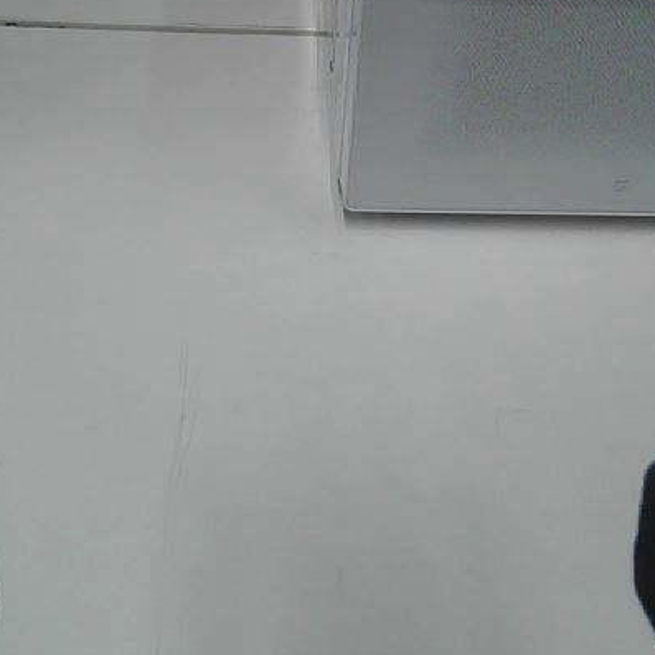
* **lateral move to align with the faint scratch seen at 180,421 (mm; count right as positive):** -72
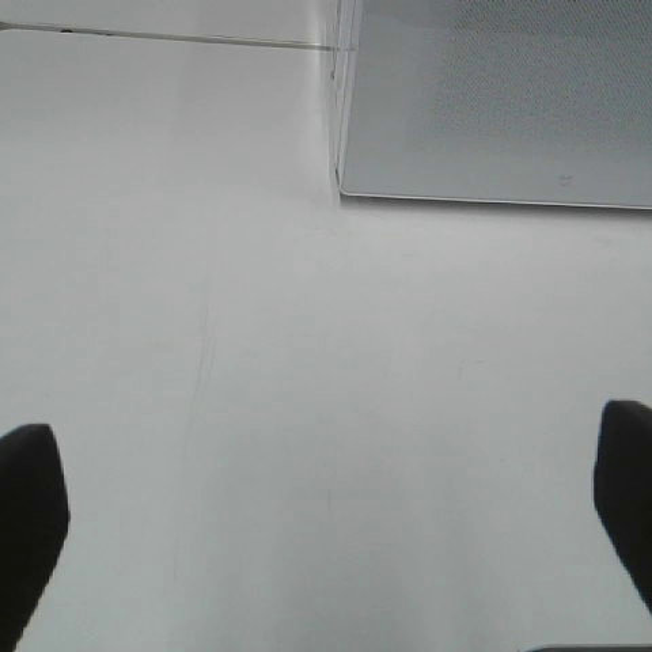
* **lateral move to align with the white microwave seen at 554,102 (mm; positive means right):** +159
